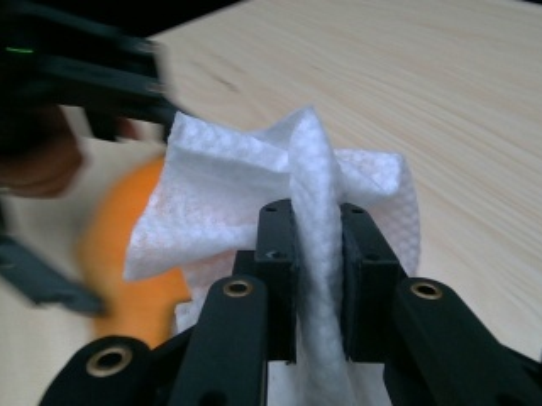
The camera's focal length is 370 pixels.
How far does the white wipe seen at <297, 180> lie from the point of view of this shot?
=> approx. 9.7 centimetres
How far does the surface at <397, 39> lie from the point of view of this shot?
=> approx. 38.8 centimetres
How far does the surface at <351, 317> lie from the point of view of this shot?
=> approx. 7.5 centimetres
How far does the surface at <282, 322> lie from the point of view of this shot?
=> approx. 7.4 centimetres
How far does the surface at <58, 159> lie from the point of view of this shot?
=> approx. 18.3 centimetres
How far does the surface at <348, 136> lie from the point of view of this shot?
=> approx. 28.9 centimetres
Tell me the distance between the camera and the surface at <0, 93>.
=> approx. 14.7 centimetres
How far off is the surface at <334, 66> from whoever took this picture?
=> approx. 36.5 centimetres
